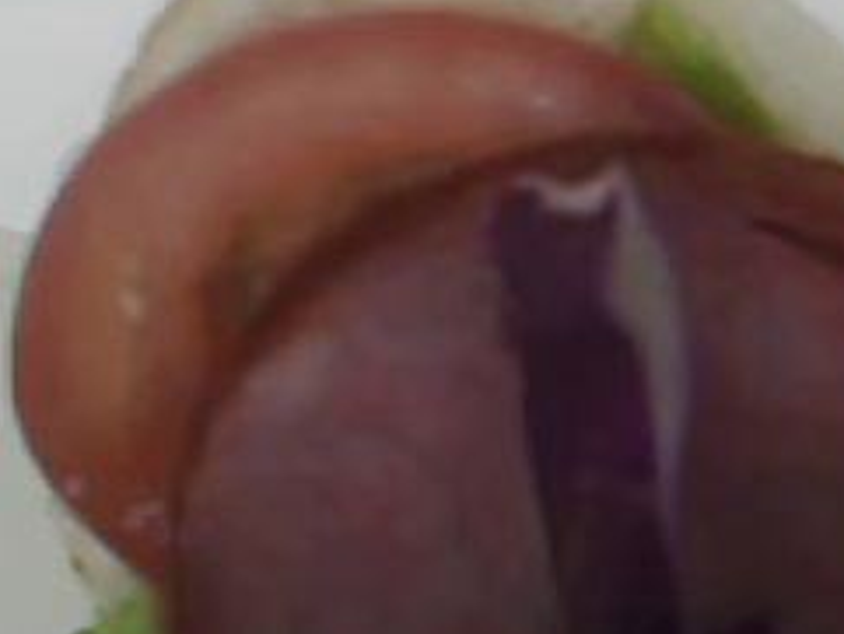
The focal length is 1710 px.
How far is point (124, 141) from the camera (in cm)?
12.7
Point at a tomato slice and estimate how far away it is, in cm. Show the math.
Pixel: (183, 222)
Opposite edges: (29, 436), (530, 25)
Apparent size = sqrt((530 - 29)**2 + (436 - 25)**2) = 648 px
True size ~ 4.9 cm
Depth = focal length * true size / apparent size = 1710 * 4.9 / 648 = 12.9 cm
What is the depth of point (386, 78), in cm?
12.6
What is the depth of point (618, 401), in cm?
11.2
